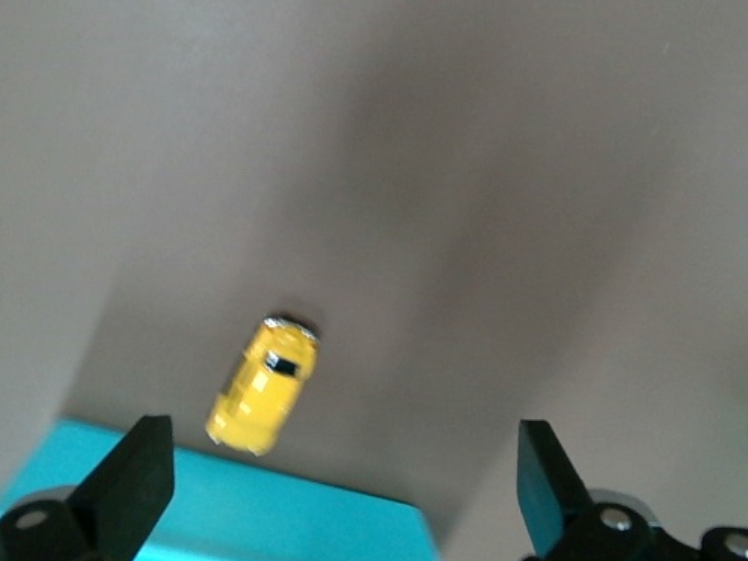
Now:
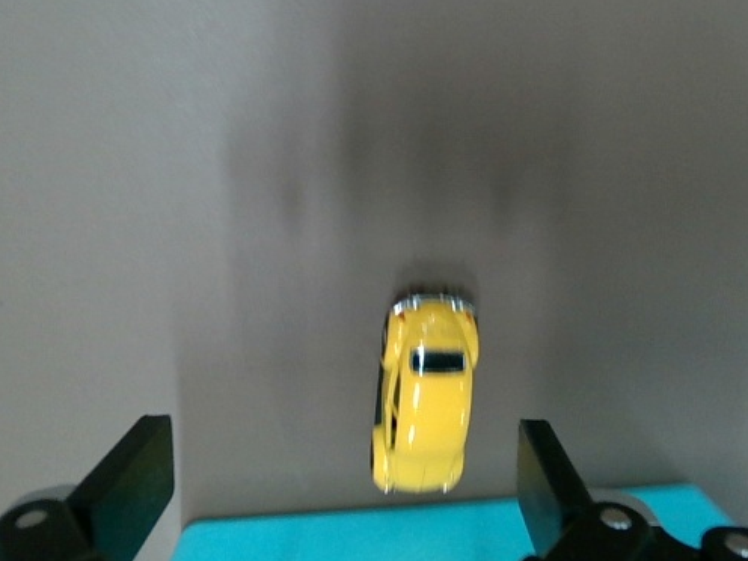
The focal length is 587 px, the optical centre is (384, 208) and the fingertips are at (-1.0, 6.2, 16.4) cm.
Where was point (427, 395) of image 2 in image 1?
[269, 386]
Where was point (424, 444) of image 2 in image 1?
[254, 416]
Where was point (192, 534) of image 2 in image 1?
[66, 433]
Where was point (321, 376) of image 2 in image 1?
[199, 347]
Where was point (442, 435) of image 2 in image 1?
[269, 414]
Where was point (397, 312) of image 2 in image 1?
[268, 325]
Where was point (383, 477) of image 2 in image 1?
[217, 431]
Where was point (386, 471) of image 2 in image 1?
[222, 428]
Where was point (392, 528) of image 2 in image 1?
[209, 470]
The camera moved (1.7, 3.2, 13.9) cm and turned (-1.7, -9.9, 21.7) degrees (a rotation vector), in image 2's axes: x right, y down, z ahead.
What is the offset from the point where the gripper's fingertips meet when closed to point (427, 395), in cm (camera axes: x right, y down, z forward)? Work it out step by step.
In image 1: (269, 386)
Lens distortion: small, but the shift is too small to rely on once the turn is undone
Depth by eye ≈ 26.7 cm
Right of the camera = (x - centre x) · depth / focal length = (427 - 384) · 26.7 / 587 = 2.0 cm
Down from the camera = (y - centre y) · depth / focal length = (395 - 208) · 26.7 / 587 = 8.5 cm
Offset = (right, down, depth) - fingertips = (2.0, 8.5, 26.7) - (-1.0, 6.2, 16.4) = (3.0, 2.3, 10.3) cm
Would the fingertips close on that exact spot? no
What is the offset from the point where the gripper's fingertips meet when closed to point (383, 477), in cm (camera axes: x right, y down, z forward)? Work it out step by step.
In image 1: (217, 431)
Lens distortion: small
With the camera's turn undone = (217, 431) rotated by (1.7, 9.9, -21.7) degrees = (408, 433)
Disparity in y = 433 - 477 = -44 px
Pixels from centre = 433 - 208 = 225 px
Depth = (focal length · move down - pixels from centre · move ahead) / disparity = (587 · 3.2 - 225 · 13.9) / (-44) = (1878.4 - 3127.5) / (-44) = -1249.1 / (-44) = 28.4 cm
Right of the camera = (x - centre x) · depth / focal length = (383 - 384) · 28.4 / 587 = 0.0 cm
Down from the camera = (y - centre y) · depth / focal length = (477 - 208) · 28.4 / 587 = 13.0 cm
Offset = (right, down, depth) - fingertips = (0.0, 13.0, 28.4) - (-1.0, 6.2, 16.4) = (1.0, 6.8, 12.0) cm
Would the fingertips close on that exact spot? no
